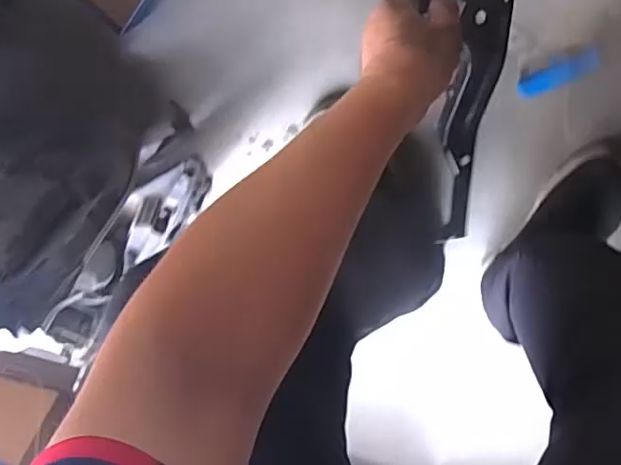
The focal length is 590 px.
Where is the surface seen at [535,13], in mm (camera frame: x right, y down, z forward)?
(240, -250, 586)

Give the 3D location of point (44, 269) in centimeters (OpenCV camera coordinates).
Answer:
(-34.4, 4.3, 69.0)

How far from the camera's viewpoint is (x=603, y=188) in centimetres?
64.3

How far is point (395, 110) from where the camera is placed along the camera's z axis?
38.6 centimetres

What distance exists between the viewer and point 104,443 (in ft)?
0.704

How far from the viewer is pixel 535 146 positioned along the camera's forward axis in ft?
2.230

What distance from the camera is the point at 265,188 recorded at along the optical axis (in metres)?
0.313

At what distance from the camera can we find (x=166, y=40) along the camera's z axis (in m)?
0.743

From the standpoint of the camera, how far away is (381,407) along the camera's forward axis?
124.1 centimetres

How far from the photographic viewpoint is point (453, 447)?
1.297 metres

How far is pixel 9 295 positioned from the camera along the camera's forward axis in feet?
2.184
